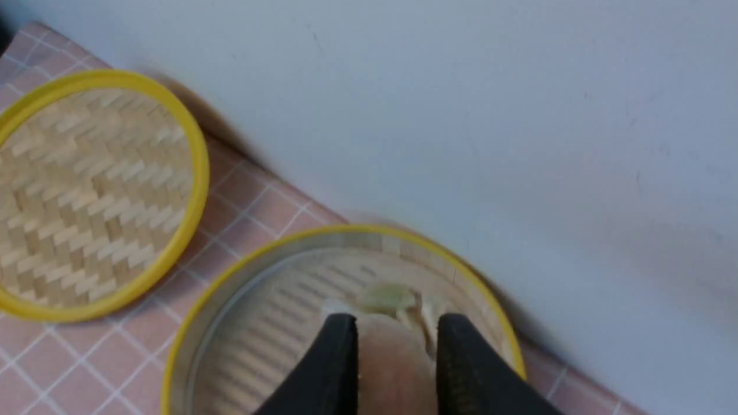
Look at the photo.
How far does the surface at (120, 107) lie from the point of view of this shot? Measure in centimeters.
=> Approximately 49.5 centimeters.
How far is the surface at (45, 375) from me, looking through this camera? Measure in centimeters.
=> Approximately 41.2 centimeters.
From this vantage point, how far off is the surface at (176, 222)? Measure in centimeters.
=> Approximately 43.4 centimeters.
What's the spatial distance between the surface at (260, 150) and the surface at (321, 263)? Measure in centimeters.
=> Approximately 12.4 centimeters.
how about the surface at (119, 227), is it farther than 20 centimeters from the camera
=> Yep.
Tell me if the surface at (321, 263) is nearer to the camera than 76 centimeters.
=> Yep.
